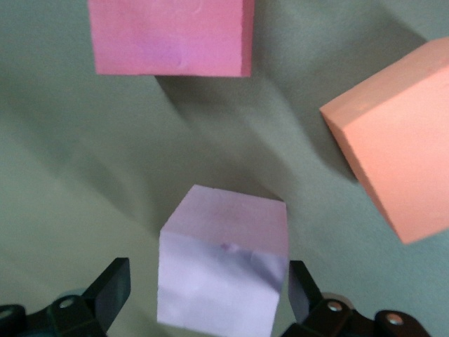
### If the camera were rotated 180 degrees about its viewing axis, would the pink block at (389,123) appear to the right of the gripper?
No.

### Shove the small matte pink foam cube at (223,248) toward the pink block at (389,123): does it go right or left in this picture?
Right.

